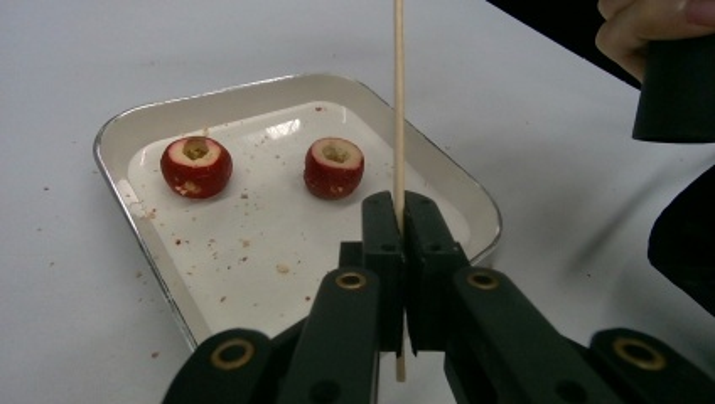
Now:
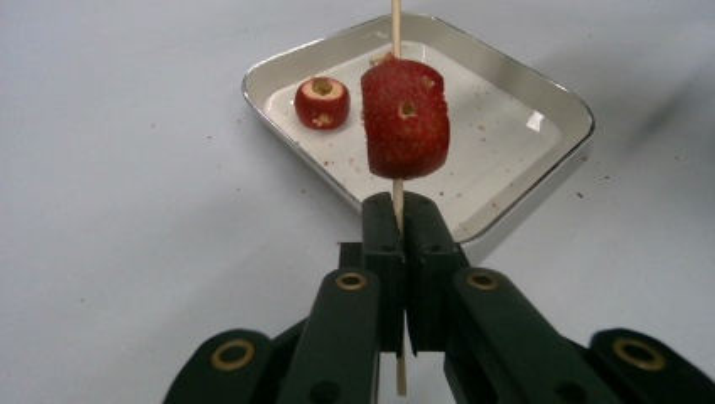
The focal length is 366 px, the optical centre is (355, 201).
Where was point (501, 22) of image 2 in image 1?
[438, 95]
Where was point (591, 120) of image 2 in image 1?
[497, 225]
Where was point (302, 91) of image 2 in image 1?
[169, 152]
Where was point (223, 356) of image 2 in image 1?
on the gripper
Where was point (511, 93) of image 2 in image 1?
[426, 177]
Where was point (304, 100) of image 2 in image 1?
[167, 163]
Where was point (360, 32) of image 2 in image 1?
[271, 87]
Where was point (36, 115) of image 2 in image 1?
out of view
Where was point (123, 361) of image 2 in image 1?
out of view
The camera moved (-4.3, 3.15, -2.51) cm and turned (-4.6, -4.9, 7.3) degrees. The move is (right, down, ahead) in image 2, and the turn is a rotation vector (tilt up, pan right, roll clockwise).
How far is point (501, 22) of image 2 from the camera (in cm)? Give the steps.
In image 1: (438, 95)
Lens distortion: small
With the camera's turn undone = (438, 95) rotated by (4.6, 4.9, -7.3) degrees = (458, 47)
Shift in x = 458 − 501 = -43 px
Pixels from centre = 458 − 355 = 103 px
Depth = (focal length × move right − pixels from centre × move ahead) / shift = (366 × (-4.3) − 103 × (-2.51)) / (-43) = (-1573.8 − (-258.53)) / (-43) = -1315.27 / (-43) = 30.6 cm
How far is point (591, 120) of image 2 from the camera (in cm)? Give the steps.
In image 1: (497, 225)
Lens distortion: small
With the camera's turn undone = (497, 225) rotated by (4.6, 4.9, -7.3) degrees = (534, 175)
Shift in x = 534 − 591 = -57 px
Pixels from centre = 534 − 355 = 179 px
Depth = (focal length × move right − pixels from centre × move ahead) / shift = (366 × (-4.3) − 179 × (-2.51)) / (-57) = (-1573.8 − (-449.29)) / (-57) = -1124.51 / (-57) = 19.7 cm
